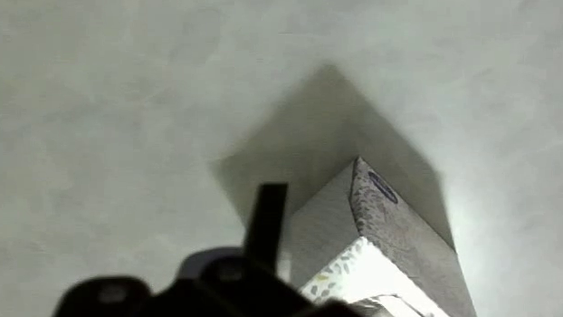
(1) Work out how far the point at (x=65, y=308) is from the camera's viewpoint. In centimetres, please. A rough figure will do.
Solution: 11cm
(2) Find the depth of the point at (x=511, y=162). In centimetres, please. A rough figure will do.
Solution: 47cm
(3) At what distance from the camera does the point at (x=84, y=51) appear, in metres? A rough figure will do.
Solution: 0.49m
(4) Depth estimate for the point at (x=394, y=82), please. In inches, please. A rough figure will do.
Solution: 18in
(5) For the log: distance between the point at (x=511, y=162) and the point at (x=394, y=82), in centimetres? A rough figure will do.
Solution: 11cm
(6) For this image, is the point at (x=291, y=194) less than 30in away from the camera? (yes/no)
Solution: Yes
